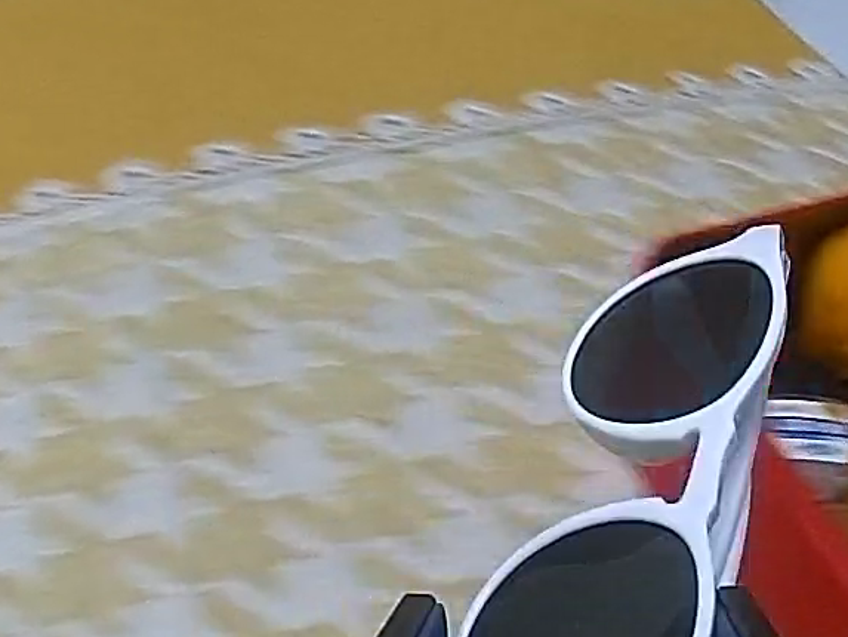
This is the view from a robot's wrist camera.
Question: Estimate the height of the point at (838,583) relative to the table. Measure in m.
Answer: 0.058m

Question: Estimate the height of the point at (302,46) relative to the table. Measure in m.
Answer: 0.000m

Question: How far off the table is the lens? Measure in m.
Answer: 0.271m

